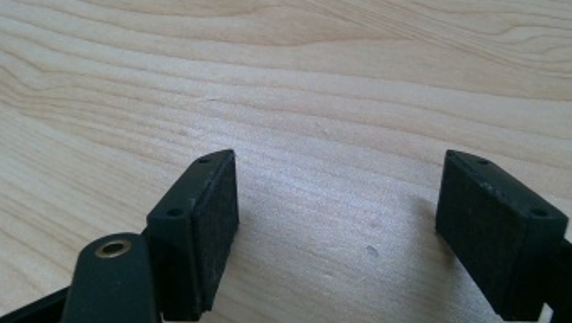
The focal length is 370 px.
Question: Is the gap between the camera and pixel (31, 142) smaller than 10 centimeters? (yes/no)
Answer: No.

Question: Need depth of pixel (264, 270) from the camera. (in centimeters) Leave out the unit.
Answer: 11.1

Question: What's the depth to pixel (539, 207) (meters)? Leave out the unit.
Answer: 0.064

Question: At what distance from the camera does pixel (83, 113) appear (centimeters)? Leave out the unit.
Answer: 14.1

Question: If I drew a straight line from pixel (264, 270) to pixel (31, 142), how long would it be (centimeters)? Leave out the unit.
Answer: 9.7

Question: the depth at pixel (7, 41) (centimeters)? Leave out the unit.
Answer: 16.0

